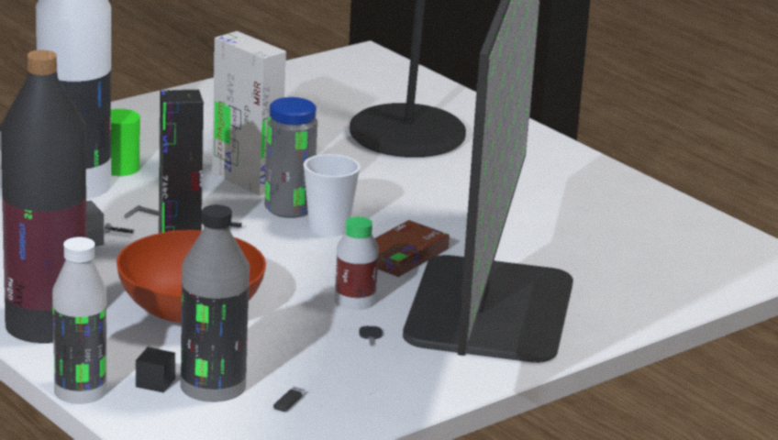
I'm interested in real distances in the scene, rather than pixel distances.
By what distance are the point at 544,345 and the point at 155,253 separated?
17.69 inches

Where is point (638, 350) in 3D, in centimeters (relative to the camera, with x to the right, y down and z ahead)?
(27.2, 14.3, 242.0)

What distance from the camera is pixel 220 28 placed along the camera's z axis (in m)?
5.858

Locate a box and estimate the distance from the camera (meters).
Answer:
[244, 106], 2.696 meters

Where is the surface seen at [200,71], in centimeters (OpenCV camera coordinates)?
(-47.4, -37.3, 557.1)

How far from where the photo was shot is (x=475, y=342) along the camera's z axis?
7.829 ft

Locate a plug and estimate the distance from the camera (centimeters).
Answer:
(289, 399), 226.0 centimeters

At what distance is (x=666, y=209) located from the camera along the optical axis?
108.27 inches

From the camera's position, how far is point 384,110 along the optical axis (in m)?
2.947

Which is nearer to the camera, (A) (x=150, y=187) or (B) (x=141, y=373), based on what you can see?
(B) (x=141, y=373)

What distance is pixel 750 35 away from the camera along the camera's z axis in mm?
6029

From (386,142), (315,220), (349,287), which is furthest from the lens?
(386,142)

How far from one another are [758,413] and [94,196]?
183.4 cm

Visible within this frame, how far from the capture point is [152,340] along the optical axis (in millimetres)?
2373

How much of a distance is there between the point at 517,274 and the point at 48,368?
563 millimetres

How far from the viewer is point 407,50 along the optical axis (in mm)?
4588

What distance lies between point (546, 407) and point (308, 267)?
1.647m

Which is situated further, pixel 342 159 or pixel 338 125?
pixel 338 125

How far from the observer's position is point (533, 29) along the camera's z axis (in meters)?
2.552
